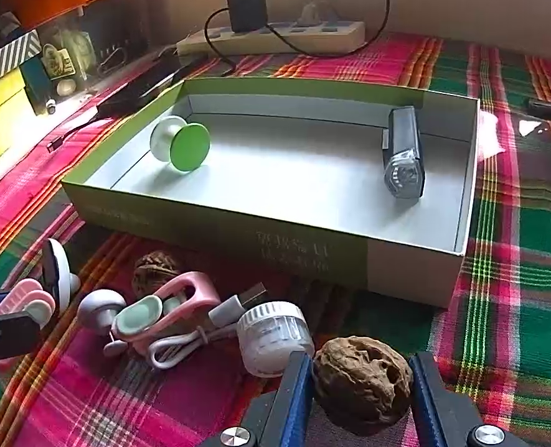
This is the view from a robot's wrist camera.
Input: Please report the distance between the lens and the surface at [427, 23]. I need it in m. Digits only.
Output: 0.456
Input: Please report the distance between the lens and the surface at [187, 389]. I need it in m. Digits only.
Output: 0.148
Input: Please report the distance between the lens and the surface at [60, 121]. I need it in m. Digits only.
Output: 0.445
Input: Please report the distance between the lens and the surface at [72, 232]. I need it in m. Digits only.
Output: 0.247
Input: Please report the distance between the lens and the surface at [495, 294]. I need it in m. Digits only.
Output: 0.151
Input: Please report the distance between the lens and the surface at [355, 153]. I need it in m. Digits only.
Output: 0.247
